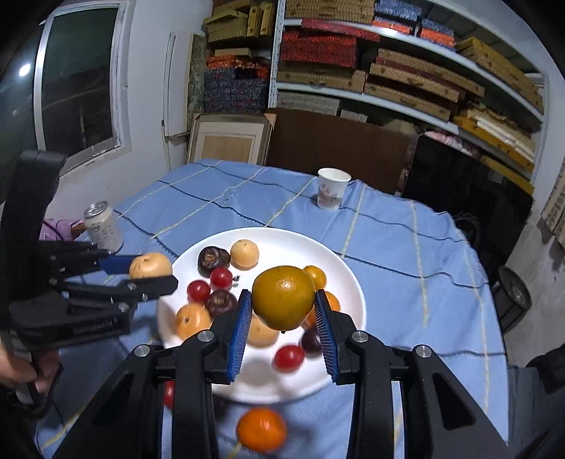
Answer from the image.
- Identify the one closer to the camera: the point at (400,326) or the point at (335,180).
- The point at (400,326) is closer to the camera.
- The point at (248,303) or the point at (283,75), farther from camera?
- The point at (283,75) is more distant.
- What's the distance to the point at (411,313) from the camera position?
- Estimated at 0.266 meters.
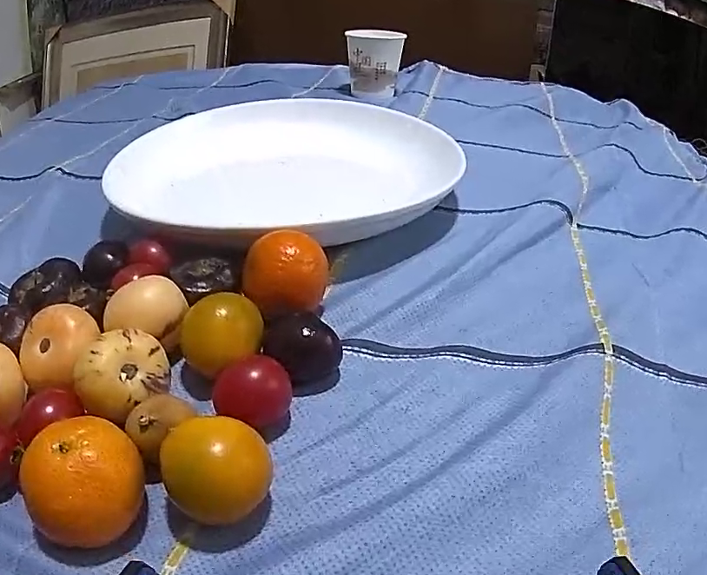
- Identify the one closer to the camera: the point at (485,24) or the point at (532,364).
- The point at (532,364) is closer to the camera.
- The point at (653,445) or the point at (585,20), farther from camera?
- The point at (585,20) is more distant.
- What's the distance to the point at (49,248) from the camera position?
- Estimated at 0.338 meters.
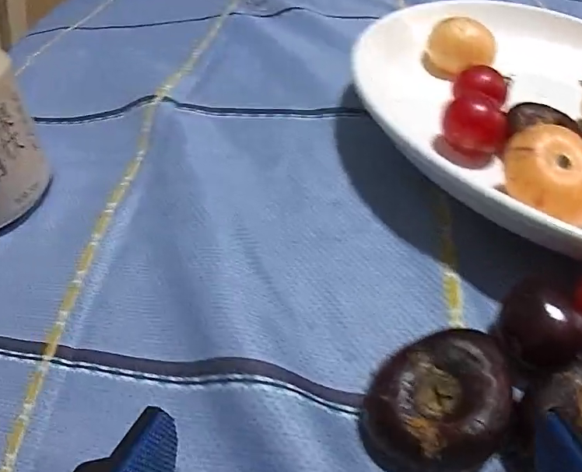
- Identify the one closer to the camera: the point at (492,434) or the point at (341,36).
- The point at (492,434) is closer to the camera.
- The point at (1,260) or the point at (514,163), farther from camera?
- The point at (1,260) is more distant.
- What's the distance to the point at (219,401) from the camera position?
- Estimated at 0.142 meters.
